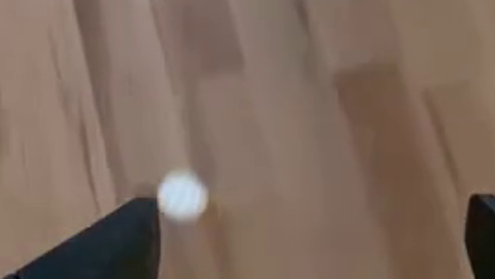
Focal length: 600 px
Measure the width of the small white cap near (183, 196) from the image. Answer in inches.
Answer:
1.1 inches
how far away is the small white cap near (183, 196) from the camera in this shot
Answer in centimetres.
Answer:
32.2 centimetres
